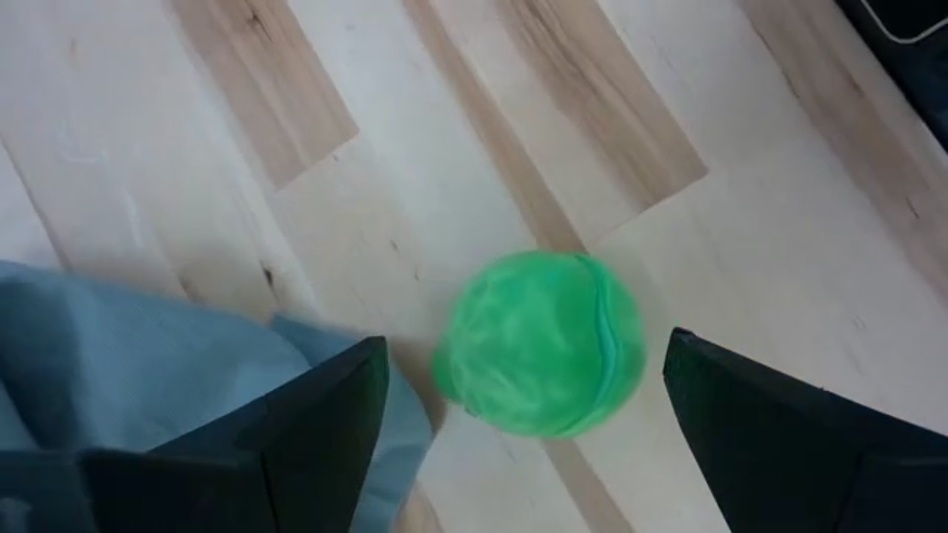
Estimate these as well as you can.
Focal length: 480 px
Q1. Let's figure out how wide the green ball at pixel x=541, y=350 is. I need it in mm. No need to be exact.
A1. about 47 millimetres

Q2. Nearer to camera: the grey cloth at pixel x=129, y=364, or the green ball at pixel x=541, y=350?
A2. the green ball

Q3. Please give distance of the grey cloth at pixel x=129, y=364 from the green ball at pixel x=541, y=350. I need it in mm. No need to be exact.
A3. about 116 millimetres

